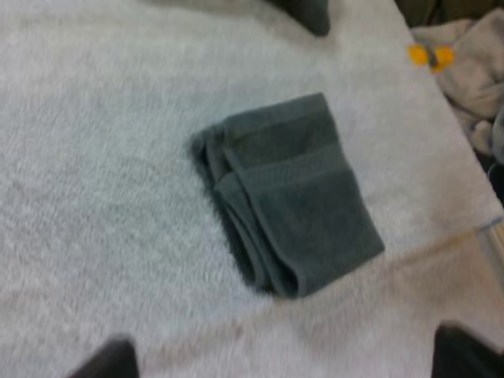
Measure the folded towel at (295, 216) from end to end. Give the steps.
Real size ≈ 15.1 cm
Opposite edges: (254, 110), (323, 286)
Apparent size = √((323 - 254)² + (286 - 110)²) = 189 px
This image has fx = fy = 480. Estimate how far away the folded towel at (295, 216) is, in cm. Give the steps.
Distance = focal length × real size / apparent size = 480 × 15.1 / 189 = 38.3 cm
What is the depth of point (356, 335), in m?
0.379
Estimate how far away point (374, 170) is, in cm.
48.5
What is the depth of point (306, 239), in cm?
37.3
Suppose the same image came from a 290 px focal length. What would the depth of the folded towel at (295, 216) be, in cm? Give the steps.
Distance = focal length × real size / apparent size = 290 × 15.1 / 189 = 23.2 cm
